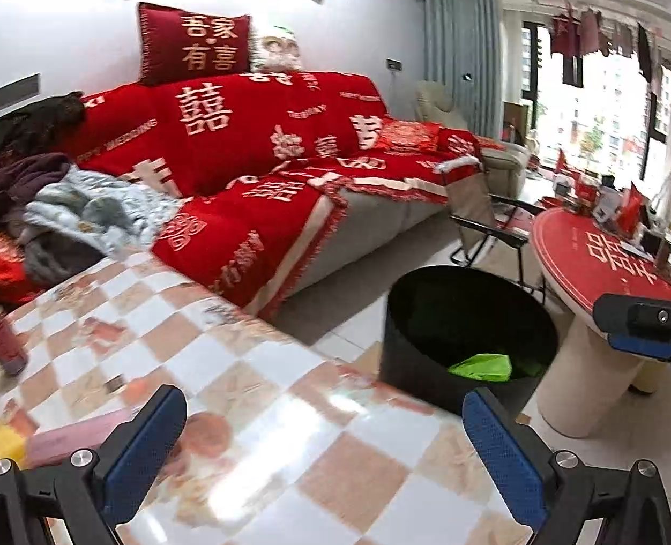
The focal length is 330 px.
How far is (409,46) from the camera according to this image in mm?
2627

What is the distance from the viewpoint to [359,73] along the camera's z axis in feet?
7.390

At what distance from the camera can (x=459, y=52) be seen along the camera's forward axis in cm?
258.8

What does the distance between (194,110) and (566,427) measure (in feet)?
5.923

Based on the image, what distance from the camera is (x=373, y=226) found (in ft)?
4.440

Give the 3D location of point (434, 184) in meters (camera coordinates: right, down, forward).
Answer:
(0.520, -0.465, 1.635)

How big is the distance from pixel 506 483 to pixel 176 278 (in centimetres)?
50.7

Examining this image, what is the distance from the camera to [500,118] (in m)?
2.751

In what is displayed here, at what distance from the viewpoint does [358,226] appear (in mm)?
1260

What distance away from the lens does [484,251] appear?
1.255 meters

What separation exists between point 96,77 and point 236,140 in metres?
0.761

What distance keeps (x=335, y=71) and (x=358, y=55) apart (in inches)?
13.02

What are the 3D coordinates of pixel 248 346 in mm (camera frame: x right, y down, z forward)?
(-91, 78, 334)

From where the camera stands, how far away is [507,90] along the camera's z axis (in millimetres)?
3290

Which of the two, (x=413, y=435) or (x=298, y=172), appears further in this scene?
(x=298, y=172)

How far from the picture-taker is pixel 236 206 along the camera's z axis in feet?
3.458

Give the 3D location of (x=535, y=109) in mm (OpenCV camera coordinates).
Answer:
(2764, -2288, 3565)

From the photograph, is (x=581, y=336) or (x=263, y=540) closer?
(x=263, y=540)

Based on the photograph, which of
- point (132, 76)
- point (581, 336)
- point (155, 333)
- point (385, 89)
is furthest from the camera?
point (385, 89)

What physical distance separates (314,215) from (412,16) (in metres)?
2.898

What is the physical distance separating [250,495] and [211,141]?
1385 millimetres

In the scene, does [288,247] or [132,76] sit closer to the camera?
[288,247]

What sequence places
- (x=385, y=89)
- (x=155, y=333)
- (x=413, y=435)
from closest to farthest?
(x=413, y=435)
(x=155, y=333)
(x=385, y=89)
